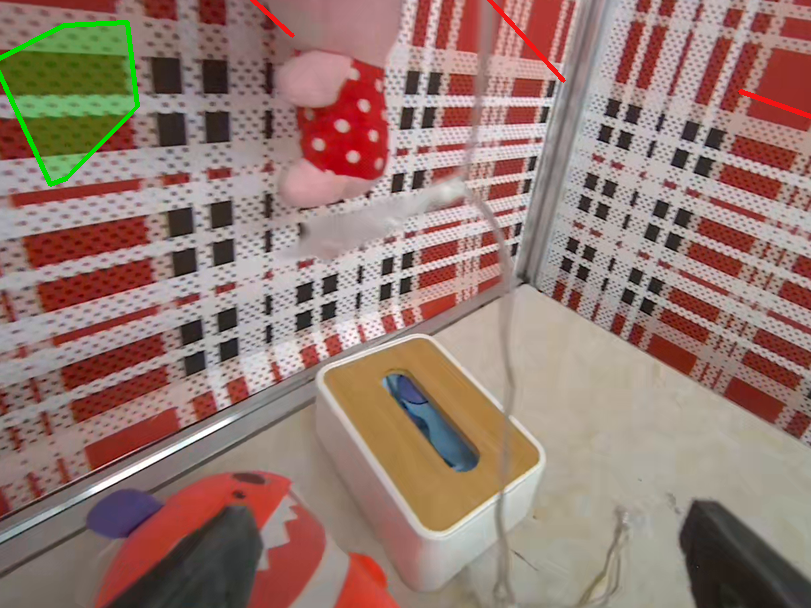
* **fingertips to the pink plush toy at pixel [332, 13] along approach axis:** 8.8in
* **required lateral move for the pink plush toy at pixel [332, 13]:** Left
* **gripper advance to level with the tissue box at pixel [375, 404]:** 9.0in
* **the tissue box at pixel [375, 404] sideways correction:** 3.0in left
